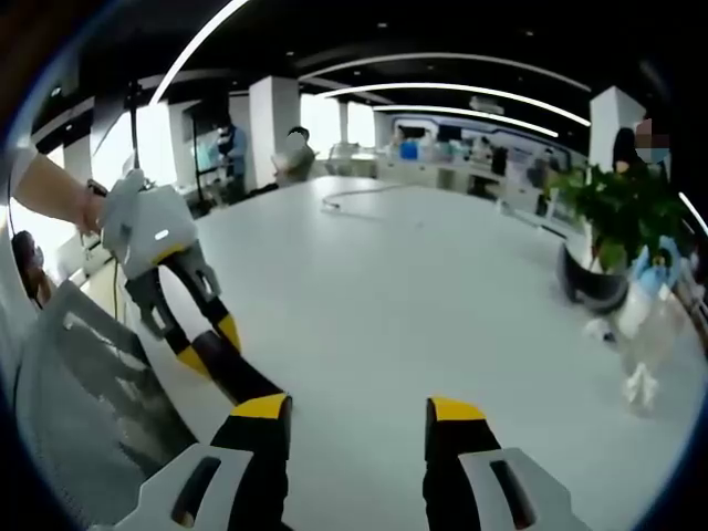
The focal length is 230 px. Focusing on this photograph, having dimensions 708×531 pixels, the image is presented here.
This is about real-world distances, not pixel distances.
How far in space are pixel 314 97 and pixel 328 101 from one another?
0.36 metres

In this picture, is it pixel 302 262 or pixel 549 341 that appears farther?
pixel 302 262

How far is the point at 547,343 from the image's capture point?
0.756 feet

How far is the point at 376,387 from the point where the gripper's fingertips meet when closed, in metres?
0.09

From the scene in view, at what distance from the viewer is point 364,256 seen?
0.42 m

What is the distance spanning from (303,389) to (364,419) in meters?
0.07

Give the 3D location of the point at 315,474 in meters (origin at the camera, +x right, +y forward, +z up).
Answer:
(-0.032, 0.138, -0.149)

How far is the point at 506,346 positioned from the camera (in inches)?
9.35

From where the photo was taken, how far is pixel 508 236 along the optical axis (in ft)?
1.74

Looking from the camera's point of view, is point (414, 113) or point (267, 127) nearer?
point (267, 127)

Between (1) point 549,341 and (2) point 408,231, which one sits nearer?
(1) point 549,341

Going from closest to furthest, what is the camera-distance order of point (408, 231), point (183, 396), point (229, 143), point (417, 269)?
point (183, 396) < point (417, 269) < point (408, 231) < point (229, 143)

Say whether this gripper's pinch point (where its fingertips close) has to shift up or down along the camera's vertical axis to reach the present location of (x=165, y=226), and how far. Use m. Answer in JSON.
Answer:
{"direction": "up", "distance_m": 0.098}

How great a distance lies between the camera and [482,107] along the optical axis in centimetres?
321.9

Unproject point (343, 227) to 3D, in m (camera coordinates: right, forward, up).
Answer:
(-0.030, 0.548, 0.139)

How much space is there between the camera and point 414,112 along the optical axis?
4.07 m

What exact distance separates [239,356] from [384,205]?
24.85 inches

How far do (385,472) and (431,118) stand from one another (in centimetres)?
559.4

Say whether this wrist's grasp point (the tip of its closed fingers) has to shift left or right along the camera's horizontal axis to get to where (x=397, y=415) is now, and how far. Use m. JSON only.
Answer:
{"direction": "right", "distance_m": 0.026}

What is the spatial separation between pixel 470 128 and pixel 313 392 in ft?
17.32

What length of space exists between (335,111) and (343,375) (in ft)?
16.99

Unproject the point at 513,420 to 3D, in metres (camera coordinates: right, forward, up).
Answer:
(0.152, 0.159, -0.131)

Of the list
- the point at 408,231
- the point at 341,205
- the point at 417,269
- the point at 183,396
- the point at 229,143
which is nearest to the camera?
the point at 183,396

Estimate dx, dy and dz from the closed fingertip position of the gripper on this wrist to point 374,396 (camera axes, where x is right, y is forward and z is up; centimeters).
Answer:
(0.6, 7.3, -4.9)

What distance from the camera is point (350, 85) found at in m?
3.32

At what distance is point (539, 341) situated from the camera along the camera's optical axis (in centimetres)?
23.6

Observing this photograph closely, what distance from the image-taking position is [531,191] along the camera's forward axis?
5.853ft
